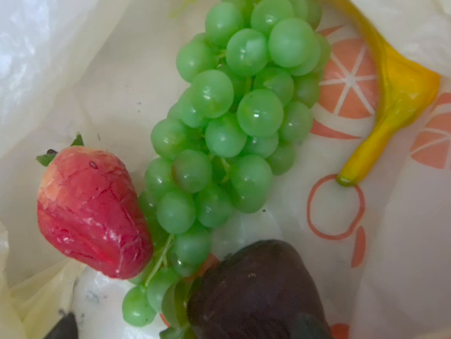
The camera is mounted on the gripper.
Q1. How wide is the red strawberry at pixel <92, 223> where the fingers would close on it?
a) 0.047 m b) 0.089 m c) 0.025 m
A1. a

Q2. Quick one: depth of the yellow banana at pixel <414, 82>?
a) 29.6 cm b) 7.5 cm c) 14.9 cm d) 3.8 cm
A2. c

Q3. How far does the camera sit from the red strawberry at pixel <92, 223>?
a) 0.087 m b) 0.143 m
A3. b

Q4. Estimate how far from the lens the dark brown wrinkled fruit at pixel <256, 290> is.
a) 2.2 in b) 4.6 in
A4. b

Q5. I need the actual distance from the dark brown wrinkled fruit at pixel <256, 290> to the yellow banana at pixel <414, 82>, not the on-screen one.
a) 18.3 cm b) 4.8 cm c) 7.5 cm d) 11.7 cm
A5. d

